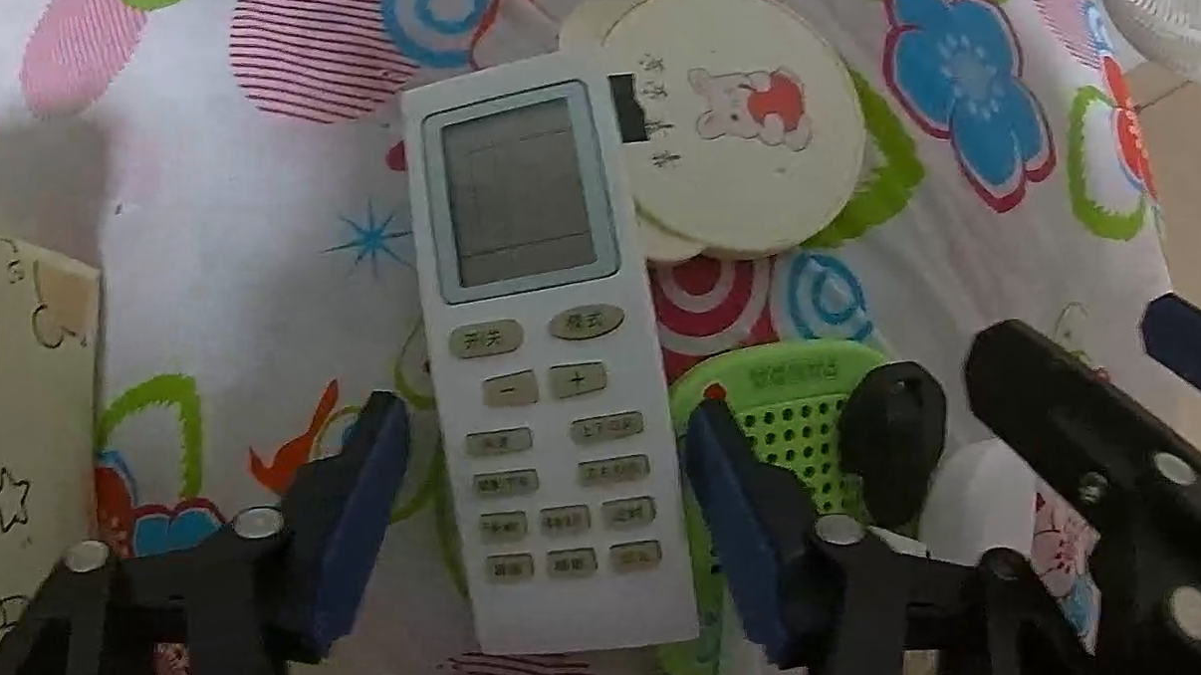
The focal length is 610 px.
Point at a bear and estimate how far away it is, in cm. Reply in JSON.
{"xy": [735, 122], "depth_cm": 13.9}
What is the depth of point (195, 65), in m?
0.14
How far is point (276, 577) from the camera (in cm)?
6.9
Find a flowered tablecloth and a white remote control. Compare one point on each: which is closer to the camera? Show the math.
Flowered tablecloth: at (336, 51), depth ~ 14.5 cm
White remote control: at (536, 348), depth ~ 11.1 cm
Comparison: 11.1 < 14.5
Closer to the camera: white remote control
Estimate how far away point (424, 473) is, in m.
0.12
